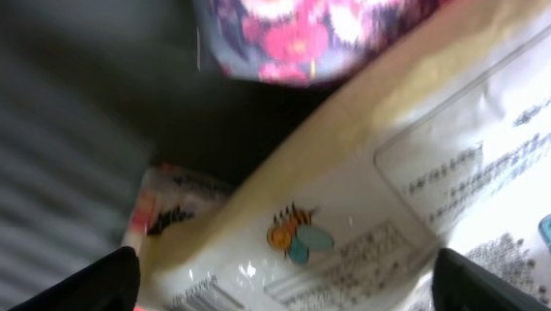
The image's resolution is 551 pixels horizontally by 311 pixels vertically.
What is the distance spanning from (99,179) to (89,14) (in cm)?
6.6

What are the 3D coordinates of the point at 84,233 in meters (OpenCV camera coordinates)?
(-0.087, 0.036, 0.144)

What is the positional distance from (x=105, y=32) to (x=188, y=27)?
3.0 centimetres

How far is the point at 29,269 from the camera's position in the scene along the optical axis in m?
0.145

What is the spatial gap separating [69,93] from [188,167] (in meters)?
0.054

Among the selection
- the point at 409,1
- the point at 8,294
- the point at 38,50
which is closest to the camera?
the point at 409,1

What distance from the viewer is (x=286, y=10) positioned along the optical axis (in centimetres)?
7.5

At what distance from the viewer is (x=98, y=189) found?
0.452 feet

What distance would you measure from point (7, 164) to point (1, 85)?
3.2cm

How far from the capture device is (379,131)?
0.248ft

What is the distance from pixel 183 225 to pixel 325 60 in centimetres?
7.7

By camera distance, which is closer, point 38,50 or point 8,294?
point 38,50

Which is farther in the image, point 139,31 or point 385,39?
point 139,31

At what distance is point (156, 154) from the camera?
0.449 ft

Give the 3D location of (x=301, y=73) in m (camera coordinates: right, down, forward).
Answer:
(0.007, -0.022, 0.082)

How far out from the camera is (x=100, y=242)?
0.147 meters

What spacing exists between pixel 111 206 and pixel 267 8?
0.372 ft

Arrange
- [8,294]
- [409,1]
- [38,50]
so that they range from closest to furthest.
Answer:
[409,1], [38,50], [8,294]

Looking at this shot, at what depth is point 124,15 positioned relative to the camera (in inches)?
4.59

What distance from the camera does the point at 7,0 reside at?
0.357ft

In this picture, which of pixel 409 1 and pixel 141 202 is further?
pixel 141 202

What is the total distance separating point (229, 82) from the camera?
5.18 inches

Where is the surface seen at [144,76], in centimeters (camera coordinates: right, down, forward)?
(-5.2, -3.2, 12.5)
